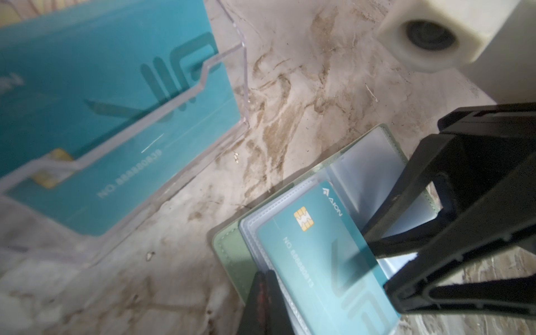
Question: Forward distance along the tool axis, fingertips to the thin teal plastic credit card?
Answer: Looks like 0.012 m.

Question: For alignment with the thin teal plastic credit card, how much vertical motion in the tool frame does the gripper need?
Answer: 0.006 m up.

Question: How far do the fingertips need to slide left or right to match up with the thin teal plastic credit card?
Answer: Just about 0.032 m right.

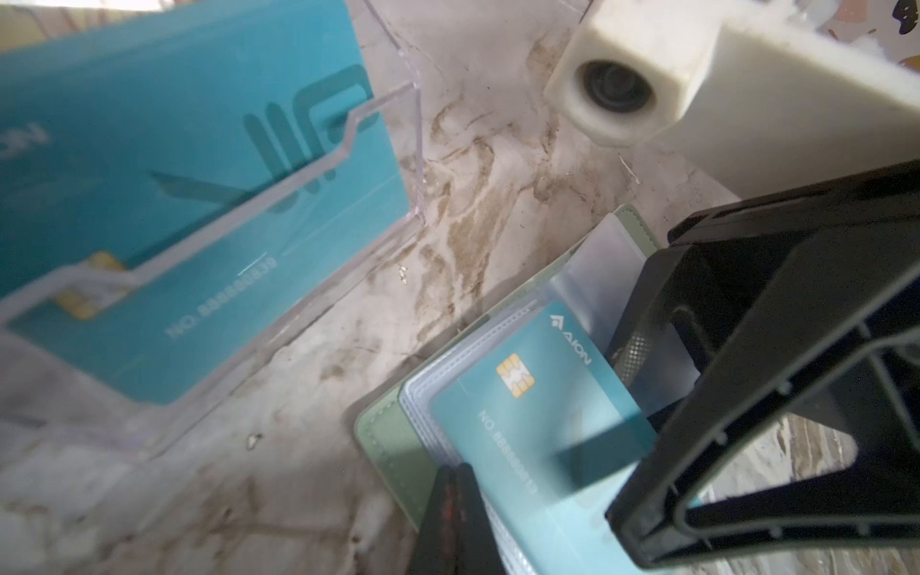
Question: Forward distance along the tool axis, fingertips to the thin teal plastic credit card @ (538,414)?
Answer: Looks like 0.013 m.

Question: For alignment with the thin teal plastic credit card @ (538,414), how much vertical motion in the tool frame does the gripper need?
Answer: 0.015 m up.

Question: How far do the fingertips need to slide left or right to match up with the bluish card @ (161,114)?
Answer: Just about 0.053 m left.

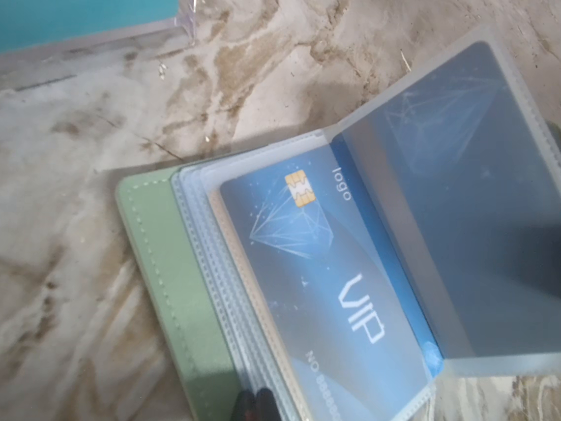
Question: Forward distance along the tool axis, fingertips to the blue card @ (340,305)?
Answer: Looks like 0.024 m.

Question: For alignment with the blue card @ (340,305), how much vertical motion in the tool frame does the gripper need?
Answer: 0.017 m up.

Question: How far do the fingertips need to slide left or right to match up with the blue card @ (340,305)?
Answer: Just about 0.029 m right.

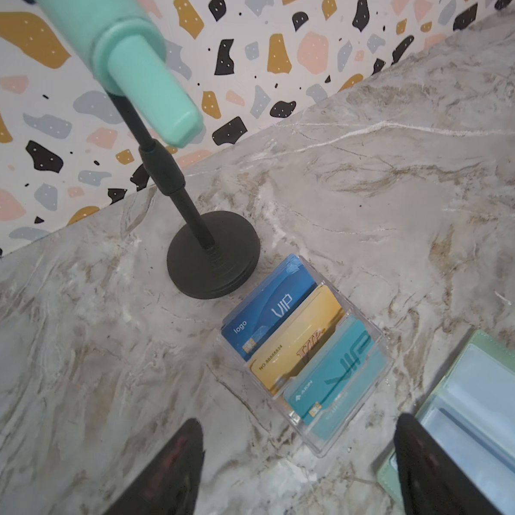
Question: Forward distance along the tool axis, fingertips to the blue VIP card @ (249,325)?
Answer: Looks like 0.141 m.

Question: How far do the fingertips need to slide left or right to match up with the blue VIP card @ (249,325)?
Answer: Just about 0.038 m left.

